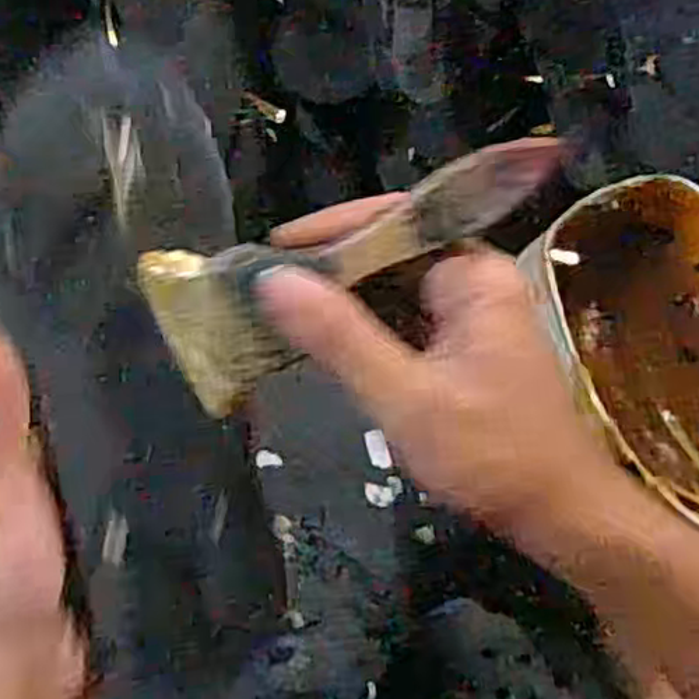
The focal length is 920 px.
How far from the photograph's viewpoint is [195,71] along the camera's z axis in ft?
1.543

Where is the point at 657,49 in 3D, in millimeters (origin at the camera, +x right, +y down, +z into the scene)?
(183, -180, 534)

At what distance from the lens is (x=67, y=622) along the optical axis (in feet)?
1.116

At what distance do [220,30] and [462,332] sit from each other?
25.2 centimetres

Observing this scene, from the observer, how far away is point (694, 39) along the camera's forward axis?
1.746 ft

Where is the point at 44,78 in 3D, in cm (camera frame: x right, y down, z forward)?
(-15.7, -13.9, 44.6)

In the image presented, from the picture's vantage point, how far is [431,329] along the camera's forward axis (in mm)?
312

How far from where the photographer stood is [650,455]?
0.566 meters

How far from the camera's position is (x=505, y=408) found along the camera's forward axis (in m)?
0.308

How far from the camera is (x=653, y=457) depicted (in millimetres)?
564

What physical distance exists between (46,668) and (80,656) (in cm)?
1.2

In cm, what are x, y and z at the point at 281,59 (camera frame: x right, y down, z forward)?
(-3.8, -16.1, 48.4)

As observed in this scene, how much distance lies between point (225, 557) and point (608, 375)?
318 mm

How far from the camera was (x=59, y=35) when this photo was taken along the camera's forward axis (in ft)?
1.461

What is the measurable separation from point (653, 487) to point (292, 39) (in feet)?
0.998

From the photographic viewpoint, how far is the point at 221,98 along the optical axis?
0.479 m
